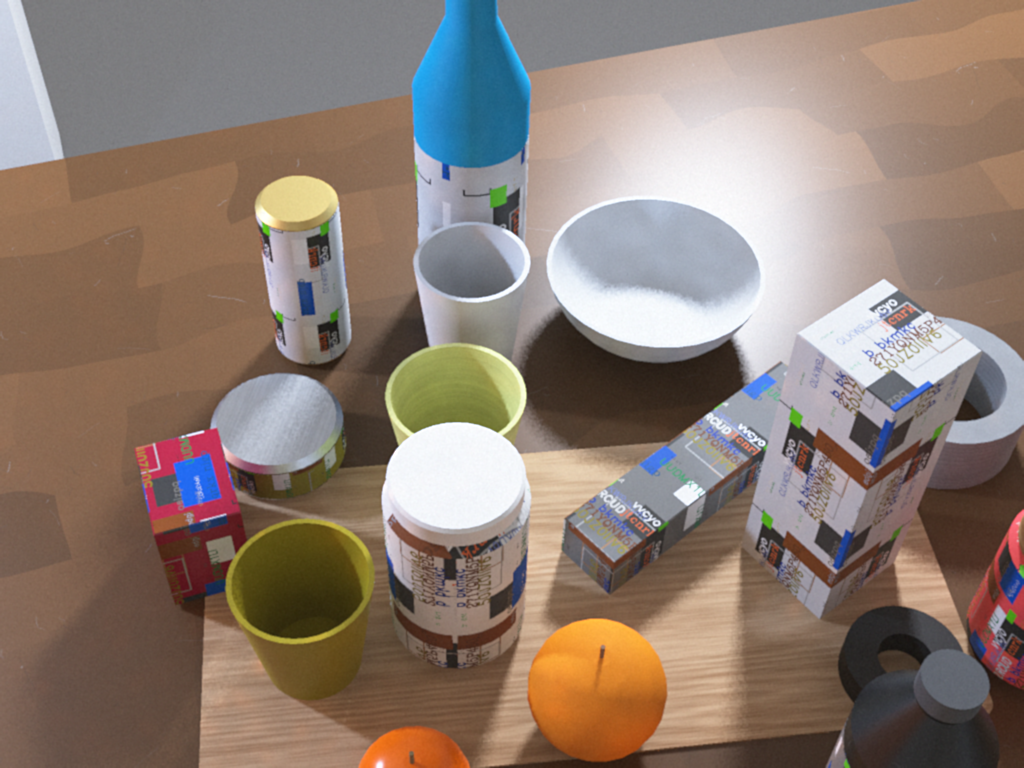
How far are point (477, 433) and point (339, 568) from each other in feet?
0.397

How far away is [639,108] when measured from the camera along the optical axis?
3.773 feet

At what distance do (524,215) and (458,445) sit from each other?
25.8 centimetres

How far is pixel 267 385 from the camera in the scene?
883mm

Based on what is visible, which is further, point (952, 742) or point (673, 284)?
point (673, 284)

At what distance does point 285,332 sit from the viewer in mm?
922

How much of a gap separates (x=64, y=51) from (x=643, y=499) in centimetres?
197.5

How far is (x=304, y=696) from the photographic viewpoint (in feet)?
2.513

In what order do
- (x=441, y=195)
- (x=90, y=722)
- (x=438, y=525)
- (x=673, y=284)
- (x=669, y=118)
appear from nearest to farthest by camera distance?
(x=438, y=525), (x=90, y=722), (x=441, y=195), (x=673, y=284), (x=669, y=118)

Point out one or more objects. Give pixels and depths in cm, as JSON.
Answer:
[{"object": "cup", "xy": [304, 601], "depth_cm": 79.3}, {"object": "can", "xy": [280, 435], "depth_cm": 85.5}]

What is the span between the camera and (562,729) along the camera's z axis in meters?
0.711

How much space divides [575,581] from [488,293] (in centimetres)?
21.6

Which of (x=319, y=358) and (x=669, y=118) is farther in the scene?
(x=669, y=118)

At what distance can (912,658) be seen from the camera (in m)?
0.798

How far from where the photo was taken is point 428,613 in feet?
2.430

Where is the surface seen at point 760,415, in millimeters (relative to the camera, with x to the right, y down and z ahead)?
(162, 21, 874)

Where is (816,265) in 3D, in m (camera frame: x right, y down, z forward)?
(0.233, -0.091, 1.025)

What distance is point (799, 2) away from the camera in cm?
260.8
